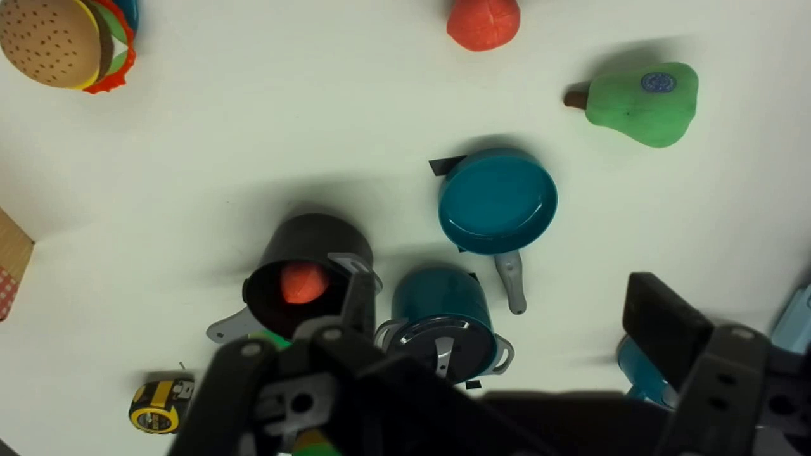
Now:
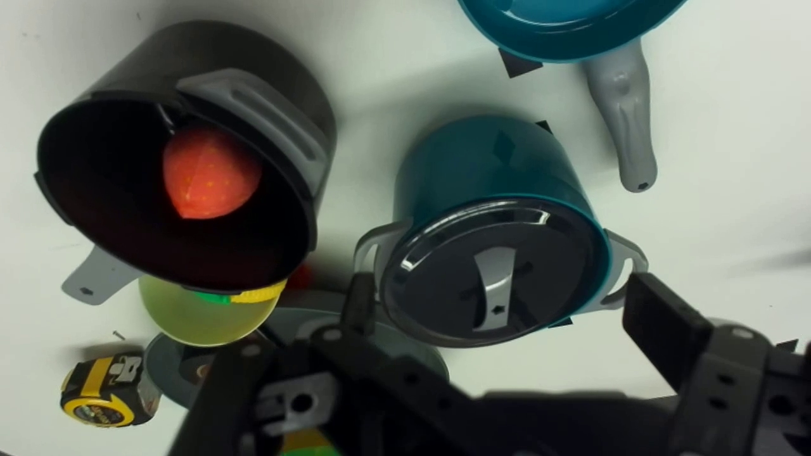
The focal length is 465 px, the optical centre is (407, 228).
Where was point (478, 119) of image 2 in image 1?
[441, 270]
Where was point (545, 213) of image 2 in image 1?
[467, 323]
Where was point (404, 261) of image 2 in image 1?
[402, 338]
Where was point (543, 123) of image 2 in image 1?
[473, 274]
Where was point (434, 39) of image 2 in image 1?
[425, 232]
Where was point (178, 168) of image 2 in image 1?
[297, 279]
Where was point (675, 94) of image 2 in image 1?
[536, 269]
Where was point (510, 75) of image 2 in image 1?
[459, 251]
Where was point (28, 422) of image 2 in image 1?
[65, 430]
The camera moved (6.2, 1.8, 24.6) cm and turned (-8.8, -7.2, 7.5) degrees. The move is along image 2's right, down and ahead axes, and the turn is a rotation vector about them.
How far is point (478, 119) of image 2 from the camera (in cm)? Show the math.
Same point in image 1: (441, 270)
Lens distortion: small
With the camera's turn undone = (441, 270) rotated by (8.8, 7.2, -7.5) degrees = (501, 190)
Disparity in y = 190 - 119 = 71 px
Pixels from centre = 190 - 228 = -38 px
Depth = (focal length * move down - pixels from centre * move ahead) / disparity = (465 * 1.8 - (-38) * 24.6) / 71 = (837 - (-934.8)) / 71 = 1771.8 / 71 = 25.0 cm
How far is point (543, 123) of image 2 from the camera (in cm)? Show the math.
Same point in image 1: (473, 274)
Lens distortion: small
With the camera's turn undone = (473, 274) rotated by (8.8, 7.2, -7.5) degrees = (535, 190)
Disparity in y = 190 - 123 = 67 px
Pixels from centre = 190 - 228 = -38 px
Depth = (focal length * move down - pixels from centre * move ahead) / disparity = (465 * 1.8 - (-38) * 24.6) / 67 = (837 - (-934.8)) / 67 = 1771.8 / 67 = 26.4 cm
